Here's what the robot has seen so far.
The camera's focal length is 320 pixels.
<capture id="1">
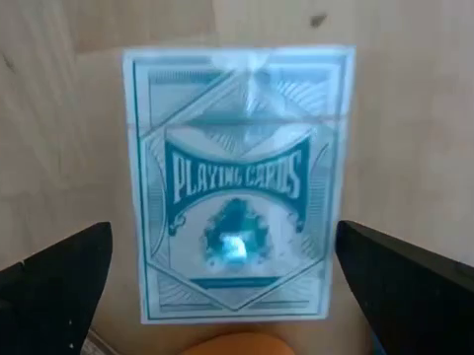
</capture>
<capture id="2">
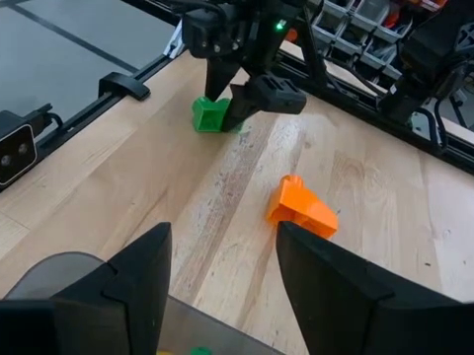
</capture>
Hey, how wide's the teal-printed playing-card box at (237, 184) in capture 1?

~0.067m

